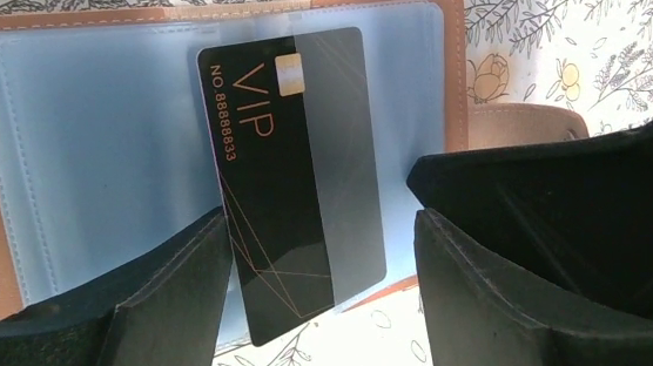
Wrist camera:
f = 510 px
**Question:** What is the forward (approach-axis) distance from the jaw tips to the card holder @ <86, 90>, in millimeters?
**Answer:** approx. 11 mm

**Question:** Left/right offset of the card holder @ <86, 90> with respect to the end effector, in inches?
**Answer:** 2 in left

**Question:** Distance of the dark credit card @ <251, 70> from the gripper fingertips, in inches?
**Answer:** approx. 2 in

